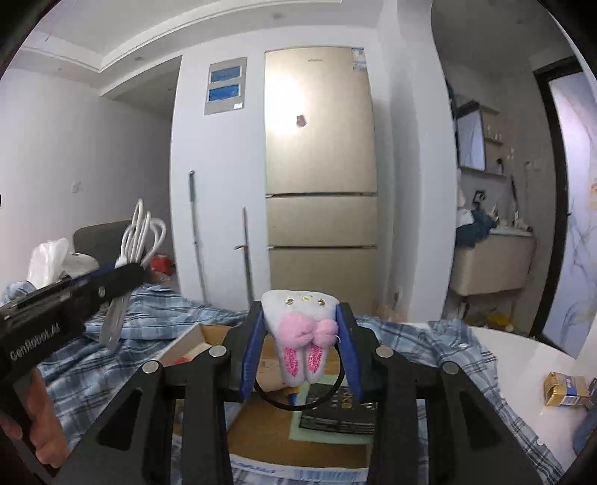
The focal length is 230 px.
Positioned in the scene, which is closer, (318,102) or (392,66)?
(318,102)

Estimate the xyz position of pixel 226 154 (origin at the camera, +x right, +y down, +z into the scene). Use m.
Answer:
(-0.514, -0.688, 1.510)

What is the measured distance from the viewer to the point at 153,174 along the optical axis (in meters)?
2.72

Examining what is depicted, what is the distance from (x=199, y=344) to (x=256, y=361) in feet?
0.85

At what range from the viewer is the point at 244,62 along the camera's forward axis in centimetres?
132.2

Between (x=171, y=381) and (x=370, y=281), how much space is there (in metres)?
1.10

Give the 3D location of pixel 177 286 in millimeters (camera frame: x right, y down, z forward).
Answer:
(-1359, 418, 2321)

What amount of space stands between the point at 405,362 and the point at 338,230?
0.99m

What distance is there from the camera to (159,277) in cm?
244.7

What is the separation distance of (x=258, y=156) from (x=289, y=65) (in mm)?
712

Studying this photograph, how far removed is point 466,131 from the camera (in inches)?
56.70

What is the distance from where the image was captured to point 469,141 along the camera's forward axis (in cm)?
143.5

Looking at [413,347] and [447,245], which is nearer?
[413,347]

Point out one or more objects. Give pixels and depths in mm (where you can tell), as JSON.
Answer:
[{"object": "pale green slab", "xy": [323, 436], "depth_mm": 139}, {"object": "small gold-and-blue carton", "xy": [563, 387]}, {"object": "open cardboard box", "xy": [261, 440], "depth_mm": 159}, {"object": "small plush toy", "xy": [301, 328], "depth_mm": 98}, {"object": "tall glossy champagne-coloured fridge", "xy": [319, 168], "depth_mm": 990}]

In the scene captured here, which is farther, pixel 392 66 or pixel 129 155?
pixel 129 155

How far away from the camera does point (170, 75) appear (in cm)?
166.3

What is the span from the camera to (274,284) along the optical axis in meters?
1.14

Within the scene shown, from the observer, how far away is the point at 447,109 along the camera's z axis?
0.90 metres
